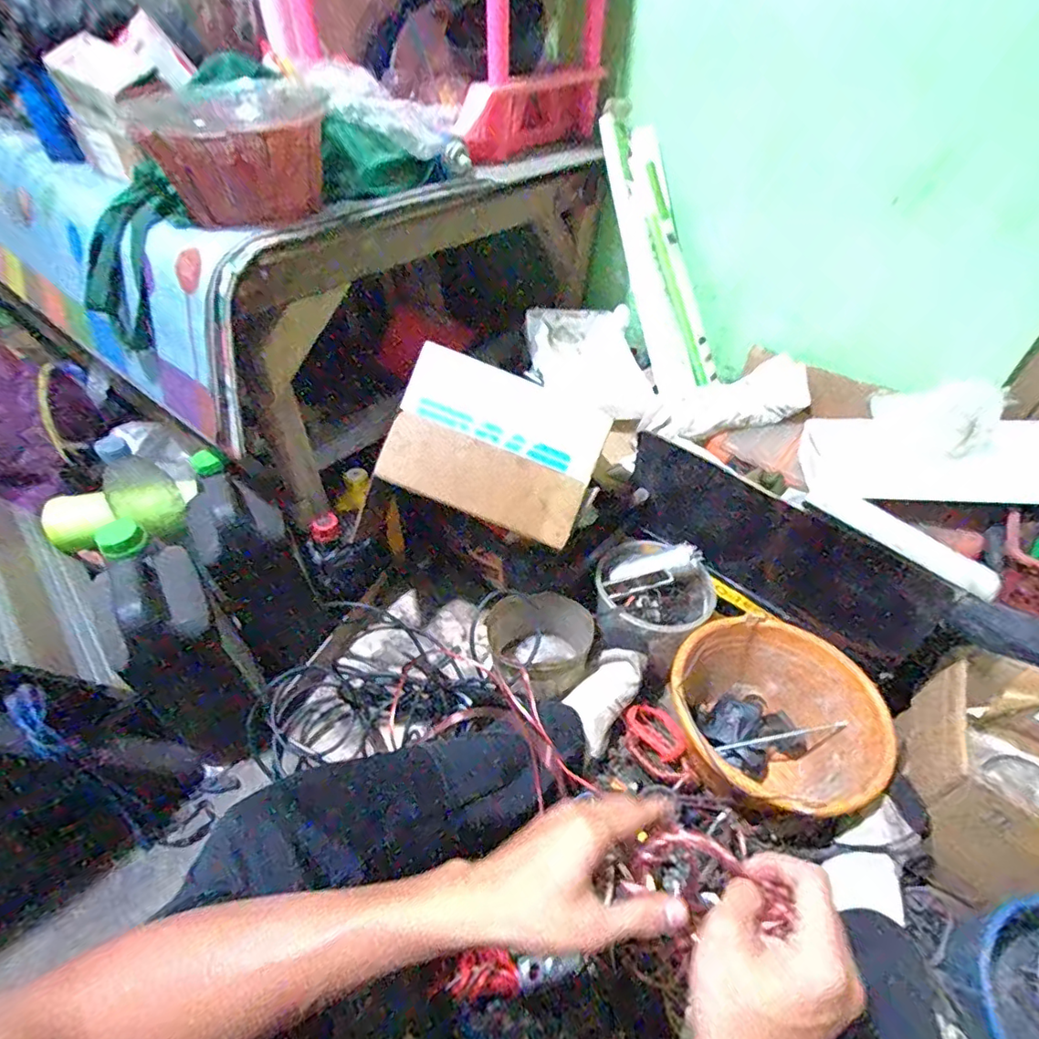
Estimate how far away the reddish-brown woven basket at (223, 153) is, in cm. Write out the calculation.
Endpoints: (124, 117), (323, 117)
Physical span ≈ 23.3 cm
Span in pixels = 323 - 124 = 199 px
Focal length ≈ 530 px
Depth = focal length × physical span / span in pixels = 530 × 23.3 / 199 = 62.1 cm
